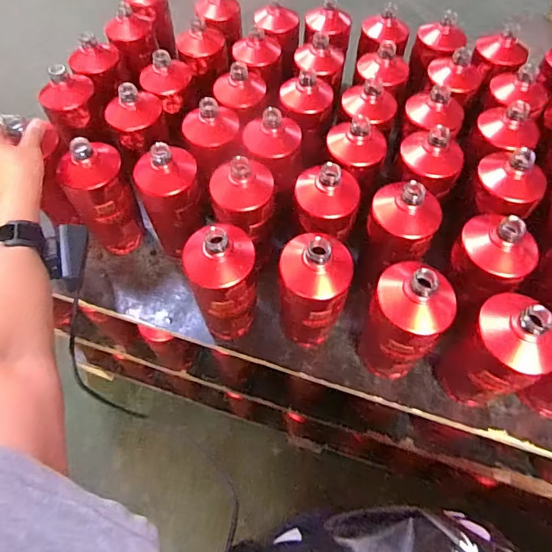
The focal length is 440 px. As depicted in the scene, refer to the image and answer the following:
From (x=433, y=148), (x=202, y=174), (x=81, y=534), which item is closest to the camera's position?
(x=81, y=534)

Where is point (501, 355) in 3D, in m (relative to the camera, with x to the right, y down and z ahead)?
(0.222, 0.071, 0.463)

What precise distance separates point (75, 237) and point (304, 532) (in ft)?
1.225

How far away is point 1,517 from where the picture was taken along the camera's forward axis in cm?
23.2

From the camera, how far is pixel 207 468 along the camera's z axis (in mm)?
1117

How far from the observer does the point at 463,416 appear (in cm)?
60.8

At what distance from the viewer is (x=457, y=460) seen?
82.1 cm

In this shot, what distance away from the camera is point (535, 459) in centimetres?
78.7

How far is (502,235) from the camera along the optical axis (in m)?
0.484

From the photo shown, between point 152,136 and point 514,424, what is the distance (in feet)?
2.017

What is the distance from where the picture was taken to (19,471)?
260 millimetres

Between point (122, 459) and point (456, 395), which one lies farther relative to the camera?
point (122, 459)

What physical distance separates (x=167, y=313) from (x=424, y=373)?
36.4 cm

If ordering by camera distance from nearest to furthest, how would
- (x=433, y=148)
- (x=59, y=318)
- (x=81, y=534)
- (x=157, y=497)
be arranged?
(x=81, y=534) → (x=433, y=148) → (x=59, y=318) → (x=157, y=497)

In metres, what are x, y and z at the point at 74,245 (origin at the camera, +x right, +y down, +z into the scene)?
(-0.222, -0.039, 0.480)

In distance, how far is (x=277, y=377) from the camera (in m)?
0.887

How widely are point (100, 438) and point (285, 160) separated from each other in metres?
0.889

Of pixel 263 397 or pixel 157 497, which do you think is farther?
pixel 157 497

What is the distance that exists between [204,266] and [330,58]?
40.5cm

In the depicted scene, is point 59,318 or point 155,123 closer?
point 155,123

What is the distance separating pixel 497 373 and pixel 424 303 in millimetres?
98

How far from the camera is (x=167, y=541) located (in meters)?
1.087

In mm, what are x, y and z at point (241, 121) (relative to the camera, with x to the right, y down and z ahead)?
(-53, -237, 626)
